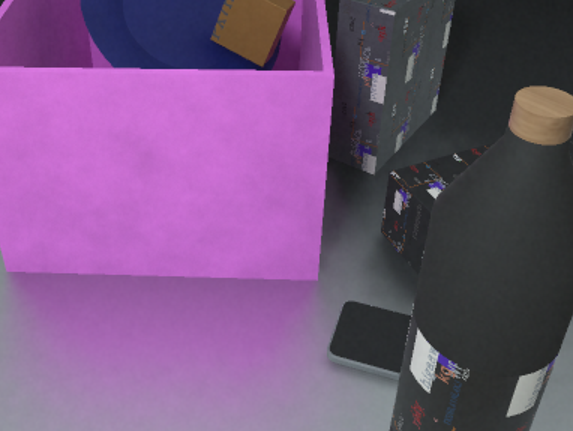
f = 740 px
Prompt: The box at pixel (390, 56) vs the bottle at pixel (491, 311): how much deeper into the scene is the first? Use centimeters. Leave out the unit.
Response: 34.1

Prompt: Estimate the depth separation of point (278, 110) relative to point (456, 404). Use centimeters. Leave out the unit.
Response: 12.6

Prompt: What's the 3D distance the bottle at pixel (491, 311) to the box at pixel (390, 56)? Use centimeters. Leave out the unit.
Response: 40.1

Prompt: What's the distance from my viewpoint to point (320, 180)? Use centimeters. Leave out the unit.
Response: 64.0

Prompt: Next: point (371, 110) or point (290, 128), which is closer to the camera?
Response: point (290, 128)

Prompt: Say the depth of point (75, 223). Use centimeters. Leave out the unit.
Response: 66.8

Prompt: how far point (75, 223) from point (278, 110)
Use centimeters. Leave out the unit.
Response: 21.9

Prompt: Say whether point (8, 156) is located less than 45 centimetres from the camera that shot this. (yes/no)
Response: no

